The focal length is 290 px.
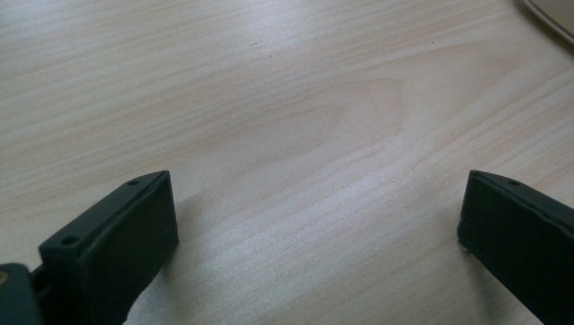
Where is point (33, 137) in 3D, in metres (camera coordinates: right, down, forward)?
(-0.101, -0.010, 0.115)

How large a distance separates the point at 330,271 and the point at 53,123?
4.82 inches

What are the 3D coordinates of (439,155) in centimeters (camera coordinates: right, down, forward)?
(5.8, -0.3, 11.1)

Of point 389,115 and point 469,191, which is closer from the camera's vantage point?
point 469,191

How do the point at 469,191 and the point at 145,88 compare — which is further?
the point at 145,88

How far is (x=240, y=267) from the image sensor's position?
0.306 feet

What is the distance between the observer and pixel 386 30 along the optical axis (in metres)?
0.142

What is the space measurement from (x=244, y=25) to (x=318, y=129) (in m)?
0.070

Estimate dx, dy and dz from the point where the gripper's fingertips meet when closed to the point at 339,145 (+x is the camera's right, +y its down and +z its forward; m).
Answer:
(0.010, -0.014, 0.000)

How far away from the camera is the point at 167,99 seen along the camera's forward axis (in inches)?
4.86

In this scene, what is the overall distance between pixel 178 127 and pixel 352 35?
0.300 ft

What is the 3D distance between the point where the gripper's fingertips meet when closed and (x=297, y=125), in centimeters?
2.3

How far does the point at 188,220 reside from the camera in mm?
100

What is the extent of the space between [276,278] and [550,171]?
0.107m

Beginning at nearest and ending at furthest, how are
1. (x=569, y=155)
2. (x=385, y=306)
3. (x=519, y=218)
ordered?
(x=519, y=218), (x=385, y=306), (x=569, y=155)

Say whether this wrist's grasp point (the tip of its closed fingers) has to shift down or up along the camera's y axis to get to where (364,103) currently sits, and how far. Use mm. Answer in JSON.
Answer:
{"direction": "up", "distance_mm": 32}

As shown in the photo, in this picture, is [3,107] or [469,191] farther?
[3,107]

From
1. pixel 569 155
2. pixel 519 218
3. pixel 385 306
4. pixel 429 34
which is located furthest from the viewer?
pixel 429 34

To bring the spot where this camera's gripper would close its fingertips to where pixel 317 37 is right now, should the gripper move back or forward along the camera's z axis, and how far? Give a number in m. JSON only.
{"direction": "forward", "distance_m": 0.027}

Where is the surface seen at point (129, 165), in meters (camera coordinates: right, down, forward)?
(-0.059, 0.001, 0.110)

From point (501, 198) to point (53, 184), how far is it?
142 mm

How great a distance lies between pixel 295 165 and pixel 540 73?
0.388 ft

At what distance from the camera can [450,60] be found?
0.133 metres

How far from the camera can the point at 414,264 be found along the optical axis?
93 millimetres

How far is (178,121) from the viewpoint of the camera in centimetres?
11.9

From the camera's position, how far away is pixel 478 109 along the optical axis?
12.1 cm

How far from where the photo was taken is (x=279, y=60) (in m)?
0.133
